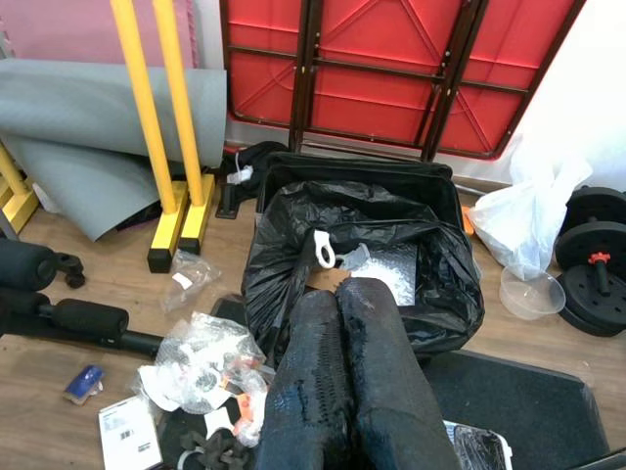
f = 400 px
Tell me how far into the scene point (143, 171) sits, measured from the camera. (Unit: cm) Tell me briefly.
Close to 107.9cm.
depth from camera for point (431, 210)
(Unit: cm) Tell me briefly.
Point (431, 210) sits about 96.7cm away.
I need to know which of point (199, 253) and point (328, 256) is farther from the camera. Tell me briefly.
The more distant is point (199, 253).
